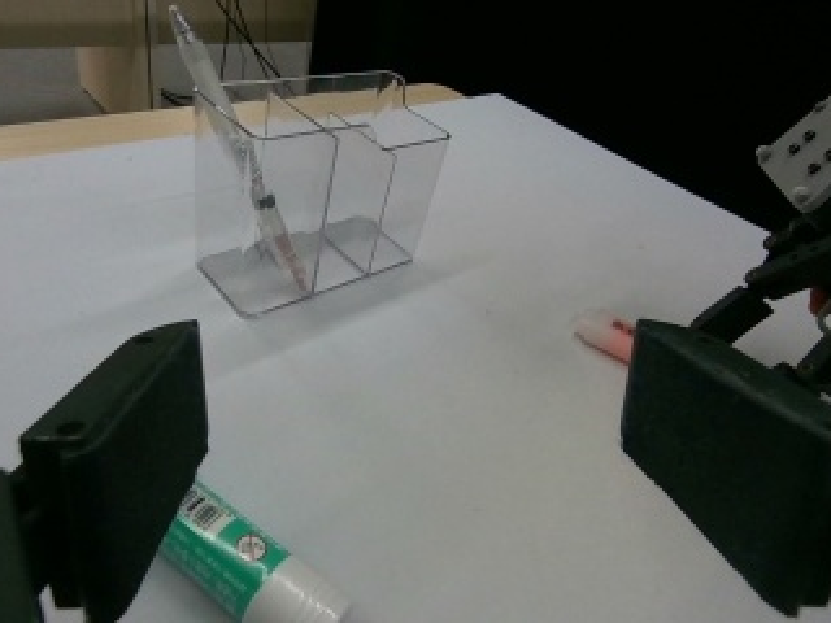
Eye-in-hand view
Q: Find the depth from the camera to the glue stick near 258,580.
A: 17.1 cm or so.
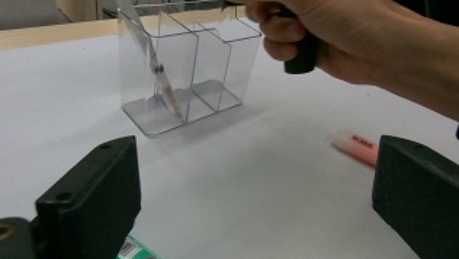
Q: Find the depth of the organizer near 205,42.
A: 26.7 cm or so.
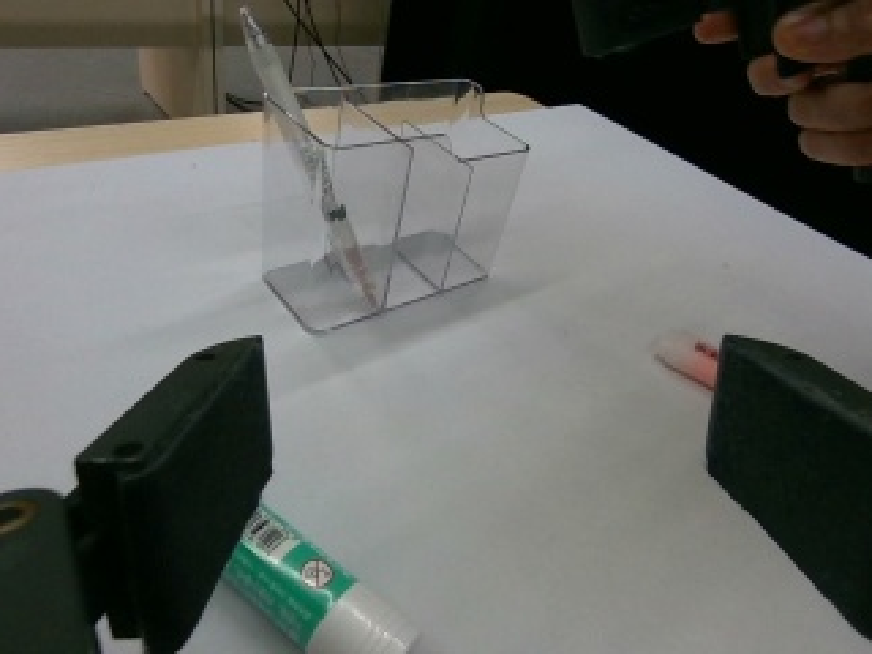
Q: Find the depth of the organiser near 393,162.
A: 25.5 cm or so.
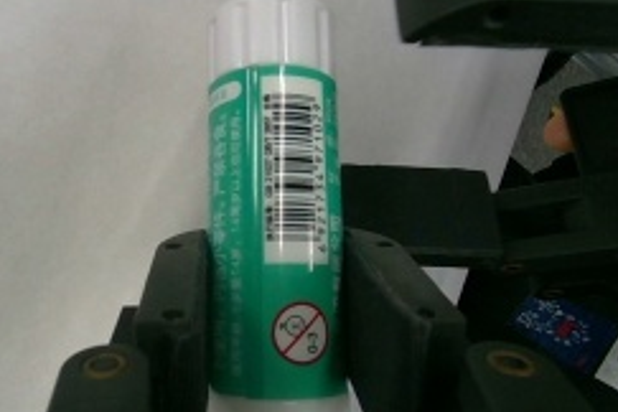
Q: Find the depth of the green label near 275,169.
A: 8.3 cm or so.
